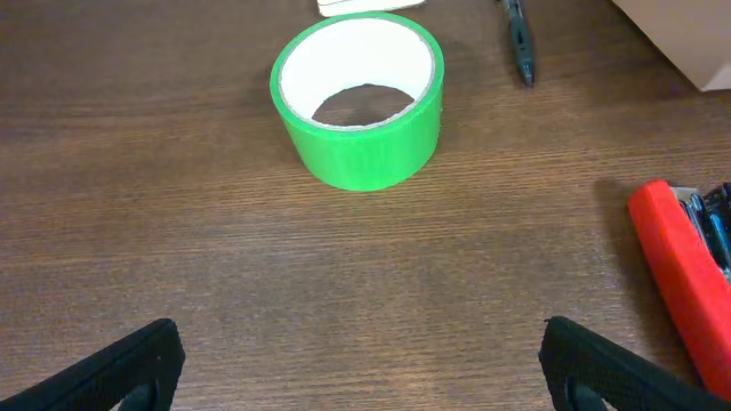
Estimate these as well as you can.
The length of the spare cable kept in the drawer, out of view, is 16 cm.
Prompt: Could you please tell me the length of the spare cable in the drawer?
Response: It is 16 cm.

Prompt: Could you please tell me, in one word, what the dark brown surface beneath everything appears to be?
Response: Table

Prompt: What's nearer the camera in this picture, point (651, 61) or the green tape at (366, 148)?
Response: the green tape at (366, 148)

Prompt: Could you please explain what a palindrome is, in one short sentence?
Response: A palindrome is a word or phrase that reads the same forwards and backwards.

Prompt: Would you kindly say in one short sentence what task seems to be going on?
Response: The gripper seems to be approaching items on a wooden surface, perhaps to pick one up.

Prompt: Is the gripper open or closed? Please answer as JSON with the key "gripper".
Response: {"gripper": "open"}

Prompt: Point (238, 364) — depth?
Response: 17.6 cm

